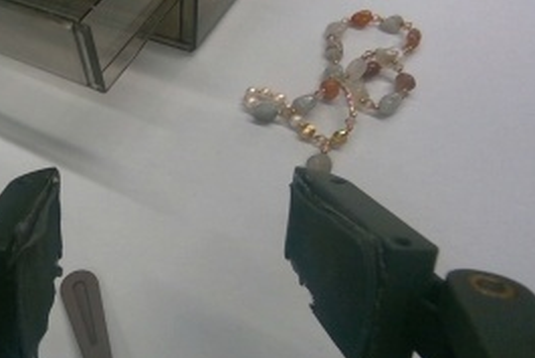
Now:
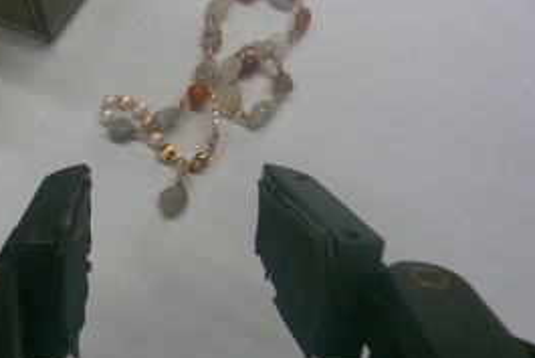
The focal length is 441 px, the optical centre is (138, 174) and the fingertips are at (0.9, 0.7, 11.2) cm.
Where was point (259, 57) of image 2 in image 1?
[380, 63]
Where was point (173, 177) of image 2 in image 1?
[314, 151]
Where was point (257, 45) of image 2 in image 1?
[379, 51]
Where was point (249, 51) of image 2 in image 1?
[372, 57]
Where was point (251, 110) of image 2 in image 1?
[379, 101]
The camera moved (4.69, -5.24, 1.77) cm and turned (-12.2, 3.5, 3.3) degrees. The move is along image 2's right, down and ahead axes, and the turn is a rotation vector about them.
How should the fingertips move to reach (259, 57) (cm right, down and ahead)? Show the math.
In image 1: (380, 63)
Lens distortion: small
With the camera's turn undone = (380, 63) rotated by (12.2, -3.5, -3.3) degrees = (355, -53)
Shift in y = -53 - 57 = -110 px
Pixels from centre = -53 - 174 = -227 px
Depth = (focal length * move down - pixels from centre * move ahead) / shift = (441 * (-5.24) - (-227) * 1.77) / (-110) = (-2310.84 - (-401.79)) / (-110) = -1909.05 / (-110) = 17.4 cm
Right of the camera = (x - centre x) * depth / focal length = (259 - 138) * 17.4 / 441 = 4.8 cm
Down from the camera = (y - centre y) * depth / focal length = (57 - 174) * 17.4 / 441 = -4.6 cm
From the fingertips = (right, down, depth) - fingertips = (4.8, -4.6, 17.4) - (0.9, 0.7, 11.2) = (3.9, -5.3, 6.2) cm
Between the fingers? no
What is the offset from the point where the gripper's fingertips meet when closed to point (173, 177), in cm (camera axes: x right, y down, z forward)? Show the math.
In image 1: (314, 151)
Lens distortion: small
With the camera's turn undone = (314, 151) rotated by (12.2, -3.5, -3.3) degrees = (285, 46)
Shift in y = 46 - 177 = -131 px
Pixels from centre = 46 - 174 = -128 px
Depth = (focal length * move down - pixels from centre * move ahead) / shift = (441 * (-5.24) - (-128) * 1.77) / (-131) = (-2310.84 - (-226.56)) / (-131) = -2084.28 / (-131) = 15.9 cm
Right of the camera = (x - centre x) * depth / focal length = (173 - 138) * 15.9 / 441 = 1.3 cm
Down from the camera = (y - centre y) * depth / focal length = (177 - 174) * 15.9 / 441 = 0.1 cm
From the fingertips = (right, down, depth) - fingertips = (1.3, 0.1, 15.9) - (0.9, 0.7, 11.2) = (0.4, -0.6, 4.7) cm
Between the fingers? no
